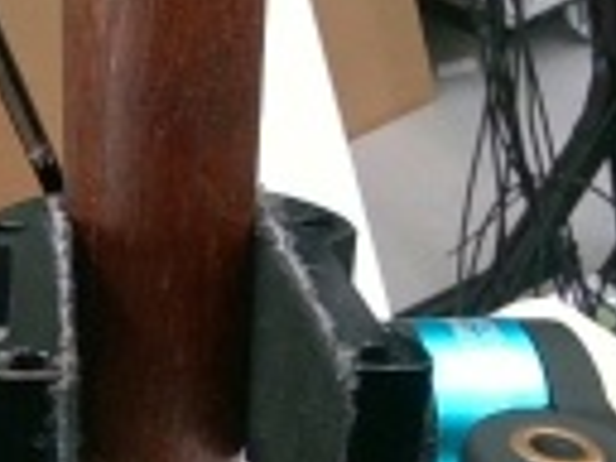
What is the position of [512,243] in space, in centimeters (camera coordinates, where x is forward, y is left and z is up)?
(142.6, -24.6, -1.6)

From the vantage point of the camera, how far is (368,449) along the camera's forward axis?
0.260 feet

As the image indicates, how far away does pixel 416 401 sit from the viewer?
79mm

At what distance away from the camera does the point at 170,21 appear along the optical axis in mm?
86

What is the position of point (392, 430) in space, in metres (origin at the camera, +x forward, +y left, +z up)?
(0.079, -0.006, -0.014)

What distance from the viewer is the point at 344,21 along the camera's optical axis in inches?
82.17

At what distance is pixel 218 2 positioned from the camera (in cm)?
8.7

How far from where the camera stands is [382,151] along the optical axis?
2125mm

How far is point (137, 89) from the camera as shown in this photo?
8.8cm

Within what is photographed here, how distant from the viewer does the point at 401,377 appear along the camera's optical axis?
0.255 feet

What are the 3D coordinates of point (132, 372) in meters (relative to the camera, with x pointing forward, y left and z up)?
(0.097, 0.016, -0.013)

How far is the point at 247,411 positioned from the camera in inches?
4.10
